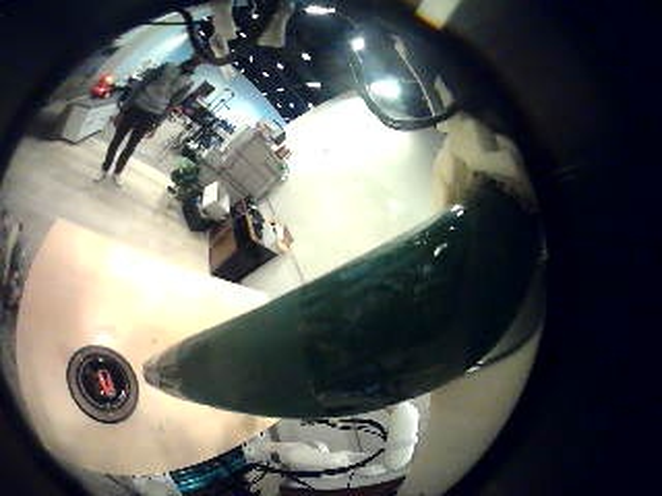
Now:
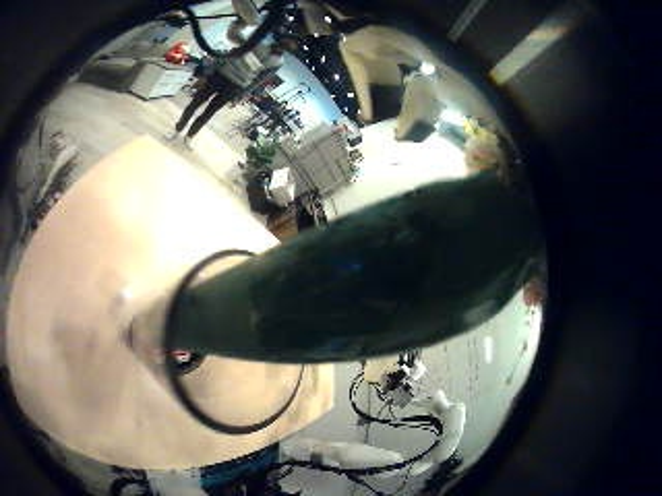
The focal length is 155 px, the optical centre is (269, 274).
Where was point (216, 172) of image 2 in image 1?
[148, 203]
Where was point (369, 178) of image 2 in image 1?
[299, 173]
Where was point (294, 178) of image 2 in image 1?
[226, 189]
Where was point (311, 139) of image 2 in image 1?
[234, 148]
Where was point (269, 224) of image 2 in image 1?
[211, 240]
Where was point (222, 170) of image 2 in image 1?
[154, 199]
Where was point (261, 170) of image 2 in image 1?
[191, 190]
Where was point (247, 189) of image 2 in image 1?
[183, 209]
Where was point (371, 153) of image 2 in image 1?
[300, 147]
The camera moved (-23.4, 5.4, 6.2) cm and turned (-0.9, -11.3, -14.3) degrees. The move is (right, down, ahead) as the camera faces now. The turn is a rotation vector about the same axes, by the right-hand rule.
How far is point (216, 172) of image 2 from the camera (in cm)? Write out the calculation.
In image 1: (148, 203)
Lens distortion: too large to triangulate
Depth by eye ≈ 154.8 cm
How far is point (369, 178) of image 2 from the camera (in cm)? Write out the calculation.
In image 1: (299, 173)
Lens distortion: too large to triangulate
Depth by eye ≈ 171.3 cm
